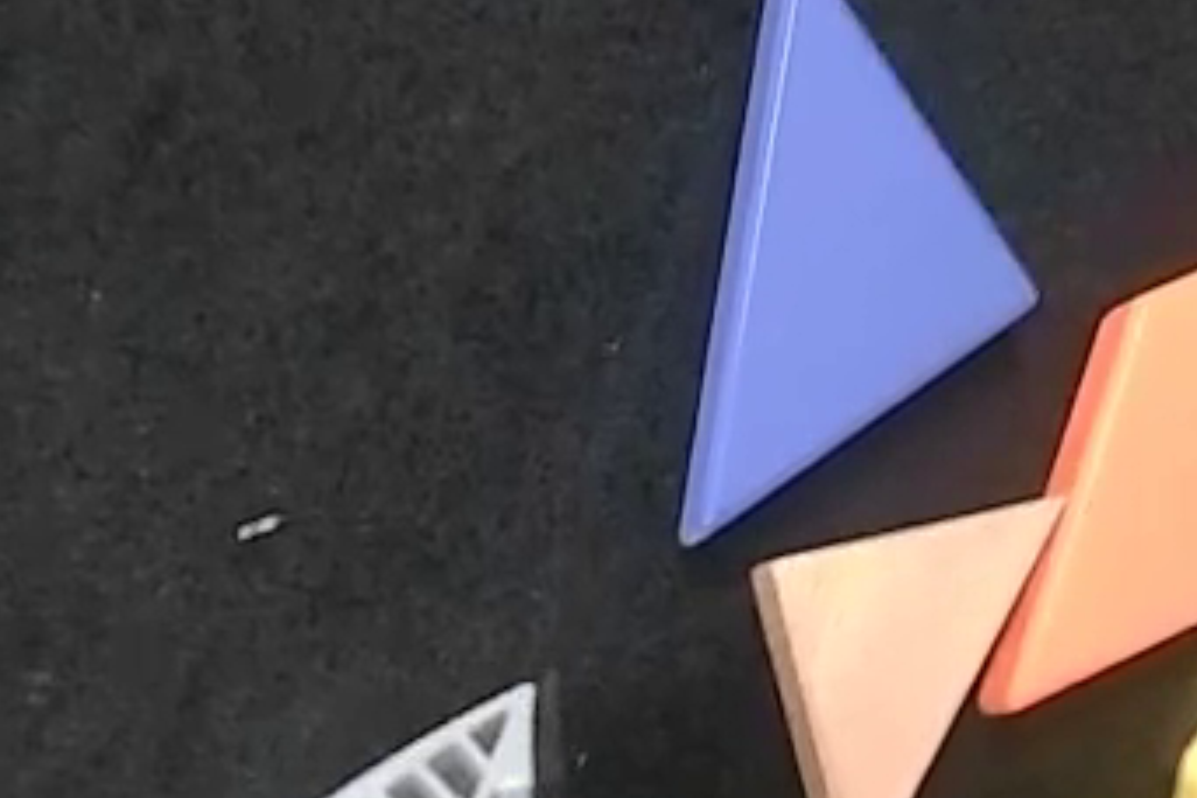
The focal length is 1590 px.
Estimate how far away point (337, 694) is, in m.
0.156
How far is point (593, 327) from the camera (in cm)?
16.7
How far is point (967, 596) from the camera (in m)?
0.167
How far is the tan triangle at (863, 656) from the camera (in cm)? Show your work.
True size ≈ 2.4 cm
Opposite edges: (758, 603), (961, 705)
Size in the image = √((961 - 758)² + (705 - 603)²) = 227 px
Depth = focal length × true size / size in the image = 1590 × 2.4 / 227 = 16.8 cm
